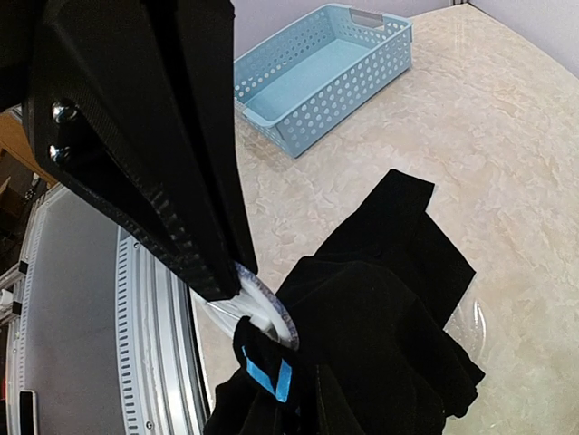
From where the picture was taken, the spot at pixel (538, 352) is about 8.4 inches away.
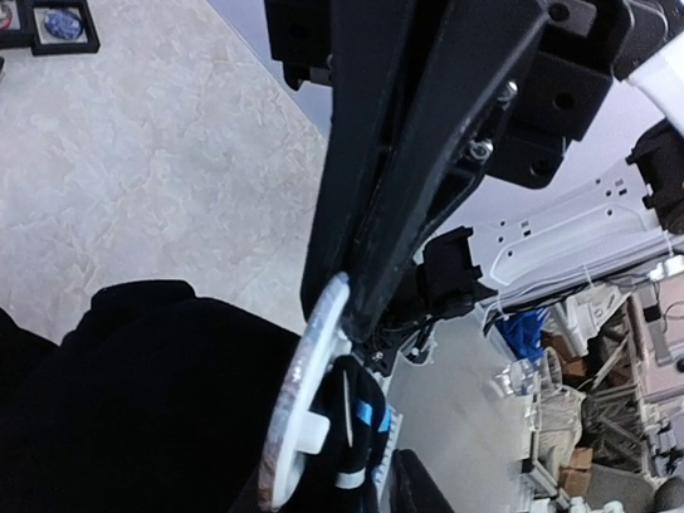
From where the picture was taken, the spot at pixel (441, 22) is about 3.0 inches away.
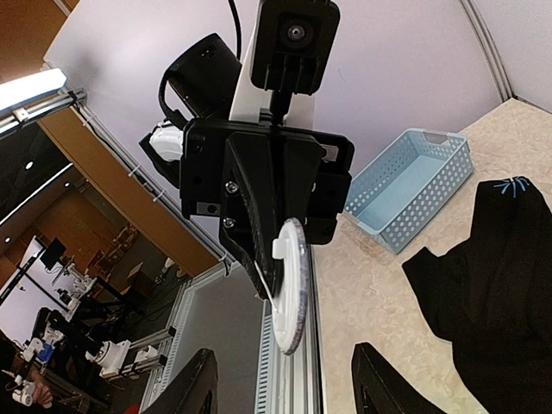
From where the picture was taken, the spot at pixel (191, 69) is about 7.6 inches away.
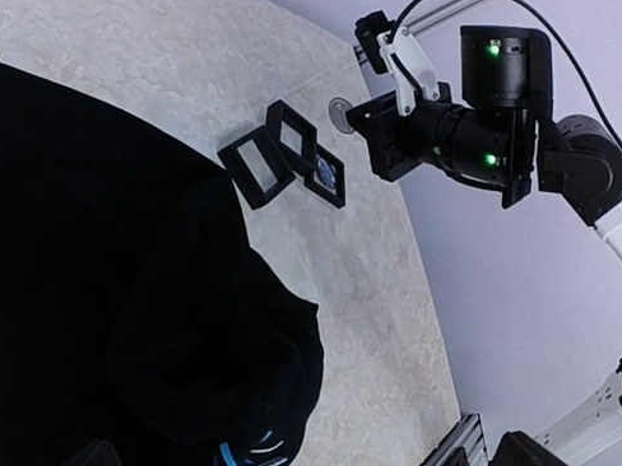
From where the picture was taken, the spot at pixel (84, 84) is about 12.8 inches away.
